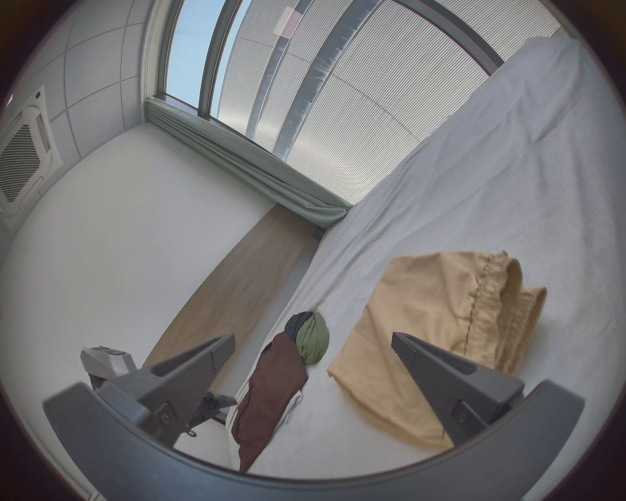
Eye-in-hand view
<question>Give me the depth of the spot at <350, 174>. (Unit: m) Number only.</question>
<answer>1.069</answer>
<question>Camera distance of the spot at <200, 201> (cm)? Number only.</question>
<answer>112.7</answer>
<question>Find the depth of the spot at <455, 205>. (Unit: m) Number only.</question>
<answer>0.274</answer>
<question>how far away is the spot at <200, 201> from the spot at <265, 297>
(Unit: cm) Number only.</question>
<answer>88.6</answer>
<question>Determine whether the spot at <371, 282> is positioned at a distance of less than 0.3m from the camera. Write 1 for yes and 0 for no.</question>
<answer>0</answer>
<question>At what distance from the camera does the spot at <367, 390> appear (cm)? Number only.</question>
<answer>16.8</answer>
